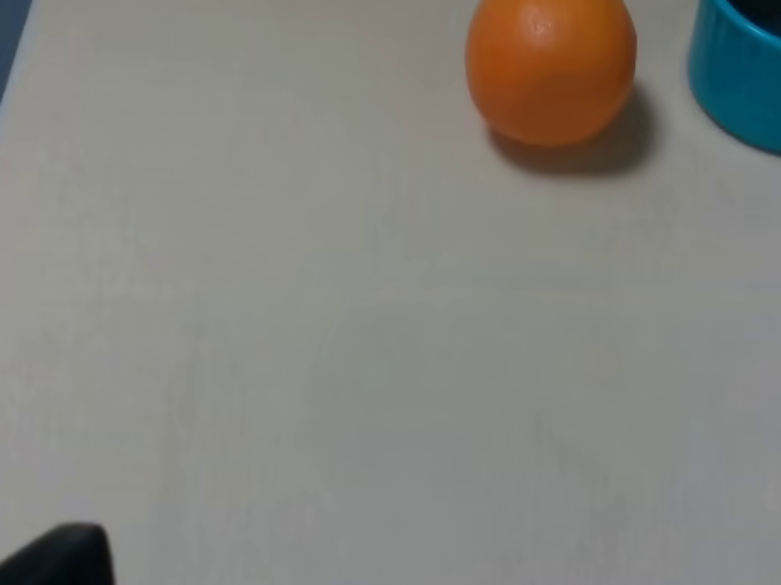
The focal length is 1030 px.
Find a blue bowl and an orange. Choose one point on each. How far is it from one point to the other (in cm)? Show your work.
Blue bowl: pixel (764, 58), depth ≈ 39.8 cm
Orange: pixel (549, 46), depth ≈ 38.2 cm
Difference across the image ≈ 8.4 cm
Depth difference = 39.8 - 38.2 = 1.6 cm
Distance = √(difference across the image² + depth difference²) = √(8.4² + 1.6²) = 8.6 cm
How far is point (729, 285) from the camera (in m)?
0.405
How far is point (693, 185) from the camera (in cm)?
43.2
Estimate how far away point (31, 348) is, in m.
0.383
